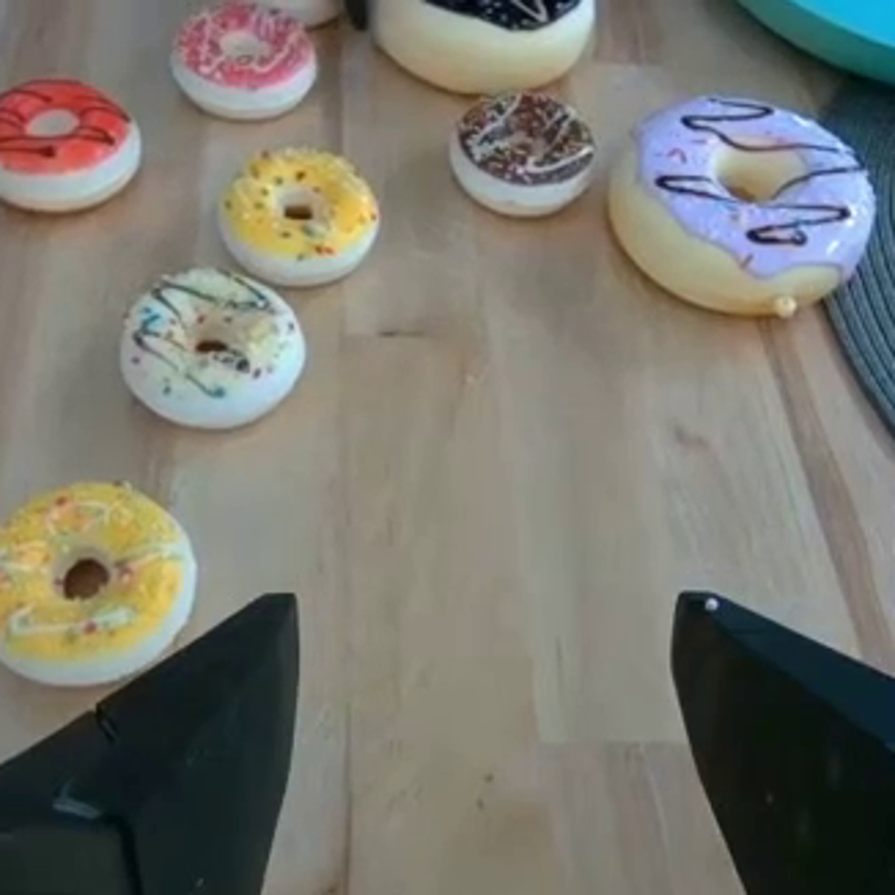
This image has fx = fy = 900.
Is the large lilac-iced donut at 739,201's width under 150 mm? Yes.
Tell me: the red-striped donut at 56,138 or the yellow sprinkled donut at 83,575, which is nearer the camera? The yellow sprinkled donut.
Can you measure the red-striped donut at 56,138 to the white drizzled donut at 212,347? A rough figure will do. 93 mm.
How far is the large lilac-iced donut at 739,201 from where the picture was taken? A rough figure will do. 274 mm.
